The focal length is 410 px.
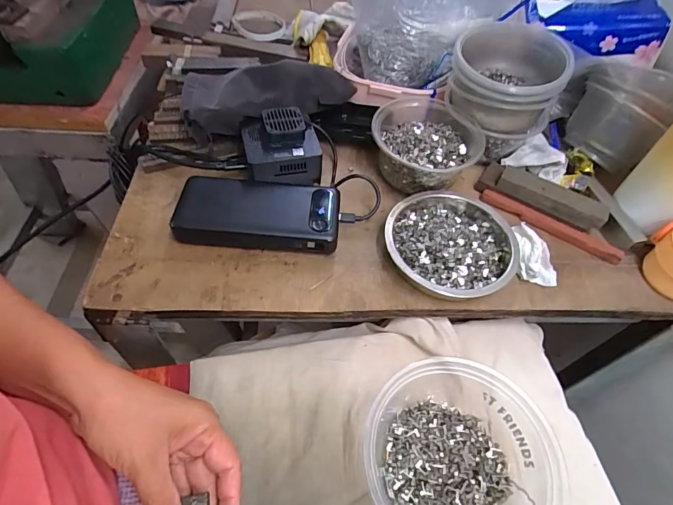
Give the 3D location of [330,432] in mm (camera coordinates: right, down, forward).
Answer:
(-5, 143, 324)

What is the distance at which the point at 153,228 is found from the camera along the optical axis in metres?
0.40

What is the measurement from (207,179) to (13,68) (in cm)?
34.1

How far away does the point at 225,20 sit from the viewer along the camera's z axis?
634 mm

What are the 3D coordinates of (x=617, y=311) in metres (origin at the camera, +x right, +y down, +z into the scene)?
(0.263, 0.055, 0.380)

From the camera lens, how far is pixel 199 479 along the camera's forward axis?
283 mm

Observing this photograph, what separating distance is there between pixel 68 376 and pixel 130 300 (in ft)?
0.33

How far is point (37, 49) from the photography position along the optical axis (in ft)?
1.66

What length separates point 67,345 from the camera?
0.894 ft

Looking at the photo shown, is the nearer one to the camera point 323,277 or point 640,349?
point 323,277

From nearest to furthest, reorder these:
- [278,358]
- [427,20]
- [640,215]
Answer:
[278,358], [640,215], [427,20]

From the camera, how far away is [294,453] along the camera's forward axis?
31.3 cm

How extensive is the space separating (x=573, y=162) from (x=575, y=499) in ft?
1.07

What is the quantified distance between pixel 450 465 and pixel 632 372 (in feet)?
1.16

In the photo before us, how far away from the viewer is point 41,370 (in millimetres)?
262

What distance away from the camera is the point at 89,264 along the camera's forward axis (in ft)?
4.40

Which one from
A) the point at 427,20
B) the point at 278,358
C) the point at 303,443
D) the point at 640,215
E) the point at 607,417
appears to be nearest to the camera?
the point at 303,443

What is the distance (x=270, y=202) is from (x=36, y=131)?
39.5 cm

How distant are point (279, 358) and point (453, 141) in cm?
29.0

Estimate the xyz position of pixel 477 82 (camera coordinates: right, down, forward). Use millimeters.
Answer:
(139, -166, 399)

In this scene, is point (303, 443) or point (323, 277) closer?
point (303, 443)

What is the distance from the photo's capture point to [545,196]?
42.7cm
